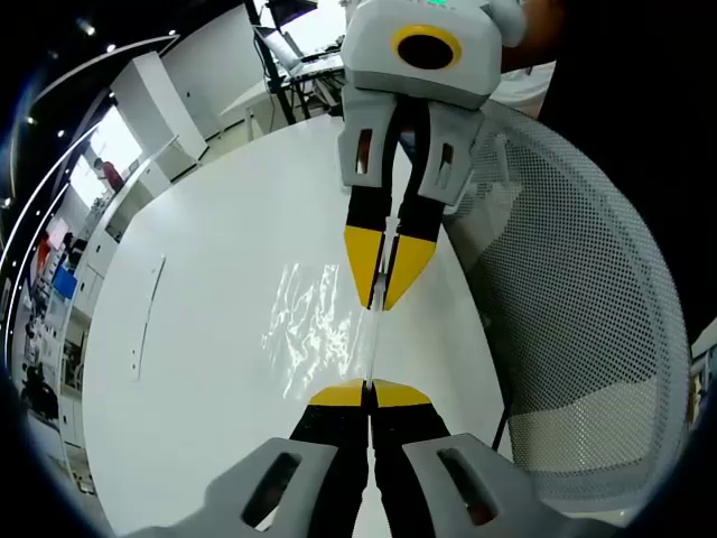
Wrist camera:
am i right that pixel 477,112 is further from camera than the glossy white counter located at 202,370
True or false?
=> false
Pixel 508,214 — depth (inches)? A rough figure will do. Reply in plain English.
=> Its depth is about 9 in.
How far does the camera sit from pixel 280,298 (inches)? A rough figure will do. Reply in plain English.
=> Pixel 280,298 sits about 12 in away.
Between pixel 279,413 and pixel 320,305, what's closest to the camera? Reply in plain English.
=> I'd say pixel 279,413.
Quick one: pixel 259,457 or pixel 306,420, which is farther out from the camera? Reply in plain English.
=> Pixel 306,420, it's more distant.
